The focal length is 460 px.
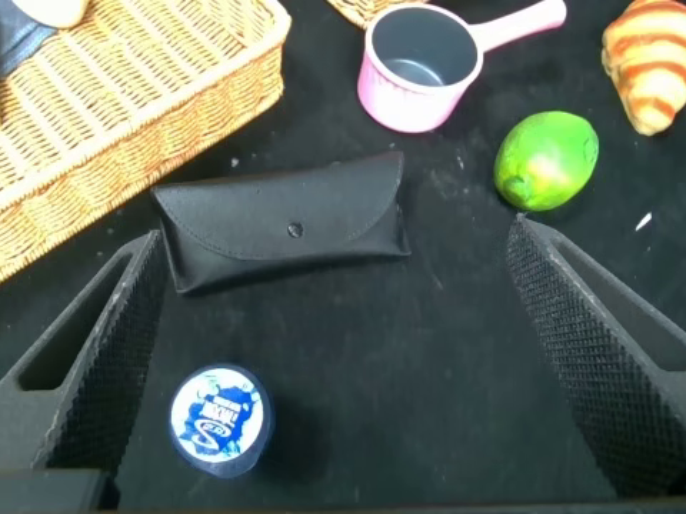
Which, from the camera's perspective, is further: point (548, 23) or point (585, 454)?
point (548, 23)

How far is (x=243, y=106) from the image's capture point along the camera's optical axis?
0.34 m

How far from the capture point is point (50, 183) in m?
0.25

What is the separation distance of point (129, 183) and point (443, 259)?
22.8 cm

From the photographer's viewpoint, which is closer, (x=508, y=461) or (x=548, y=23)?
(x=508, y=461)

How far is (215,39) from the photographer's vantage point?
374 mm

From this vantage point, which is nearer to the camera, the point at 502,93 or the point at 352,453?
the point at 352,453

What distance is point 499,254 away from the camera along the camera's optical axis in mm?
350

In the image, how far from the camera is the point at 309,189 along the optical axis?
0.30 meters

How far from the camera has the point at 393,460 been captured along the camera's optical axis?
282 mm

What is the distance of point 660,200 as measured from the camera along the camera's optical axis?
0.39m

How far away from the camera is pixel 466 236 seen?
35.2 cm

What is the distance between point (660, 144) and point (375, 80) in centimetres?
25.7

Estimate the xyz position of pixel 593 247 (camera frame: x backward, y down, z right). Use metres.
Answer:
(-0.365, -0.007, 0.188)

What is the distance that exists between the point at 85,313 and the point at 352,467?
0.23m

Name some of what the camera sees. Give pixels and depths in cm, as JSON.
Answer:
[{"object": "case", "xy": [286, 224], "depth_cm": 29.8}, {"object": "bottle", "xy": [219, 417], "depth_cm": 20.2}]

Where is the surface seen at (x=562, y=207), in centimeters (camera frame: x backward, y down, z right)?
(-37.5, -3.8, 17.0)
